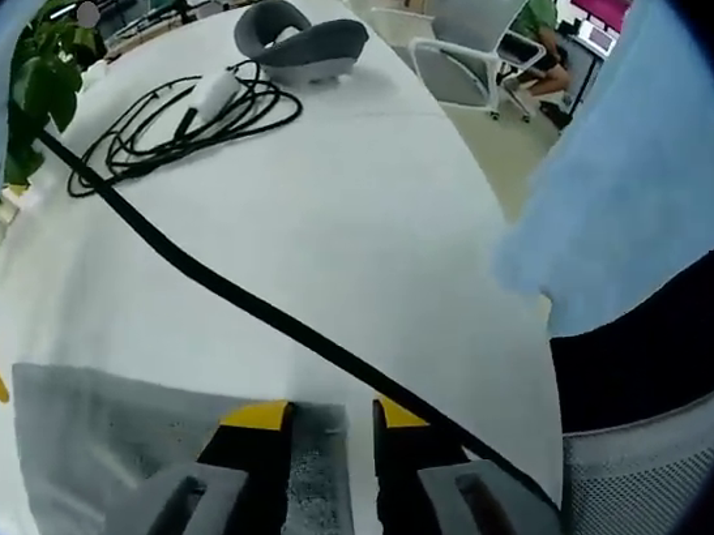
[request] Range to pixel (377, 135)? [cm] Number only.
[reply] 21.3
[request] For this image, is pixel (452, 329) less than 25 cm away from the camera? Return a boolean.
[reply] True
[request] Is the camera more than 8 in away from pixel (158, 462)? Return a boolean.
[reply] False
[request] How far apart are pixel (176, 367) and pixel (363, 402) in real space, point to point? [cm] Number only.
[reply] 10.5
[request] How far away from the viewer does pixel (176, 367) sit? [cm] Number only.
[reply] 12.5
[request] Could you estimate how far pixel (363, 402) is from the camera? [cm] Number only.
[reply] 12.3
